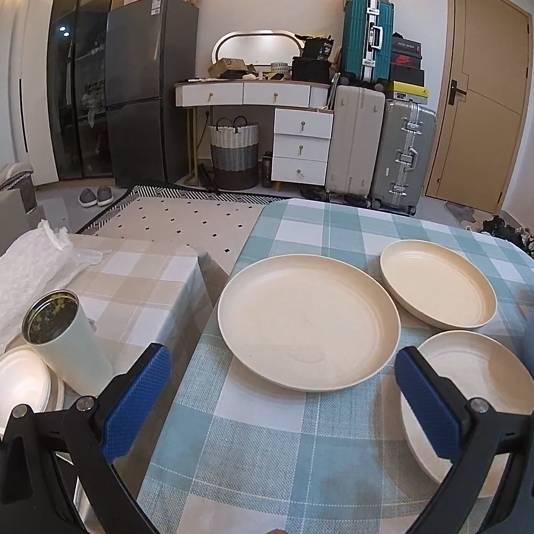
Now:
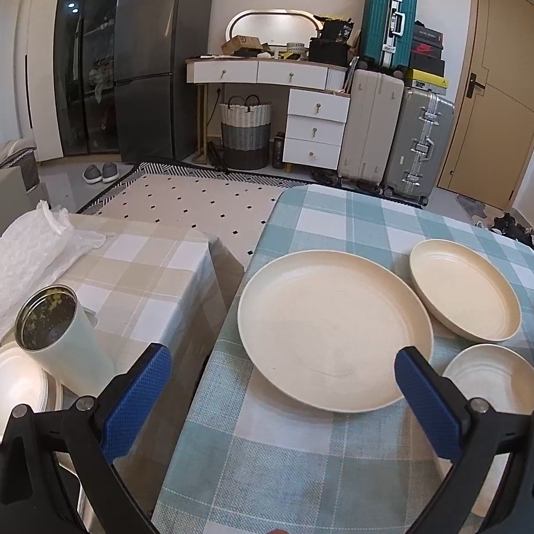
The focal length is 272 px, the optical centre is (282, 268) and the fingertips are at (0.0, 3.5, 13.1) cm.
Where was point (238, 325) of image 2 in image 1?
[218, 321]
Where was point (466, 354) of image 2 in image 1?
[437, 340]
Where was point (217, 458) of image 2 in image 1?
[199, 436]
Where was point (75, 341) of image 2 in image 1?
[77, 340]
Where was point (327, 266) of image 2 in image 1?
[302, 268]
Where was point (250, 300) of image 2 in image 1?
[229, 299]
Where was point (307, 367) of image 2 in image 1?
[281, 354]
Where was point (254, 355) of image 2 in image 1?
[233, 345]
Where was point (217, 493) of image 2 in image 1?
[198, 467]
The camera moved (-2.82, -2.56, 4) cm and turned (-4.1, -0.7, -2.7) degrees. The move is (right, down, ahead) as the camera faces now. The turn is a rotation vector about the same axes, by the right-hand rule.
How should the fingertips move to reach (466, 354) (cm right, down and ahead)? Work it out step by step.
Match in image 1: (437, 340)
Lens distortion: too large to triangulate
Depth by eye ≈ 25.3 cm
Right of the camera ≈ 21.5 cm
Down from the camera ≈ 10.0 cm
Offset = (right, down, depth) - fingertips = (21.5, 10.0, 25.3) - (0.0, 3.5, 13.1) = (21.5, 6.5, 12.2) cm
Between the fingers? no
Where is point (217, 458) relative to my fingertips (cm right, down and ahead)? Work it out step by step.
Match in image 1: (199, 436)
Lens distortion: too large to triangulate
Depth by eye ≈ 19.1 cm
Right of the camera ≈ -5.7 cm
Down from the camera ≈ 16.8 cm
Offset = (right, down, depth) - fingertips = (-5.7, 16.8, 19.1) - (0.0, 3.5, 13.1) = (-5.7, 13.3, 6.0) cm
Between the fingers? no
